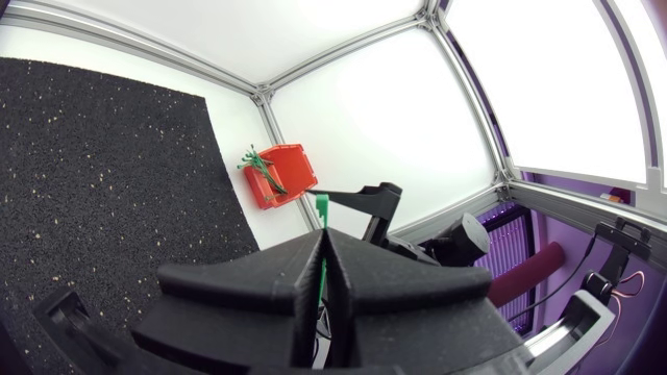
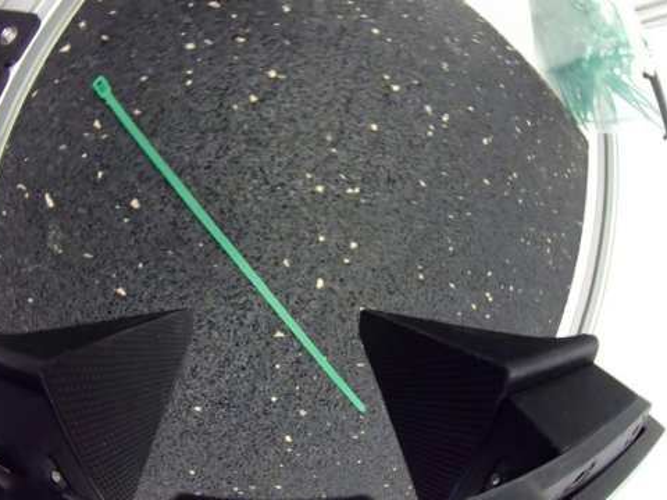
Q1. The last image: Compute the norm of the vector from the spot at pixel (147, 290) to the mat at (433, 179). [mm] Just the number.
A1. 210

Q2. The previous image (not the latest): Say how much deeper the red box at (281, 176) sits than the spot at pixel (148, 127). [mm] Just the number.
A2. 451

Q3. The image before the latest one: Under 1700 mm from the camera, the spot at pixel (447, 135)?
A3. yes

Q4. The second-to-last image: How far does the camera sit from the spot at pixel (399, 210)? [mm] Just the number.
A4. 833

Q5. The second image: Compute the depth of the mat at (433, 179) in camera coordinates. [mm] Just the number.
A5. 227

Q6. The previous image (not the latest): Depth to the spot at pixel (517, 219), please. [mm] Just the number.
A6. 2071

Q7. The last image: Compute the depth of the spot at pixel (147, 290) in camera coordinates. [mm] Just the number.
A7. 162

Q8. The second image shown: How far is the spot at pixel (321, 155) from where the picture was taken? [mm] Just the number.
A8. 193

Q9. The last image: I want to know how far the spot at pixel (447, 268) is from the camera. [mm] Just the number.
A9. 241

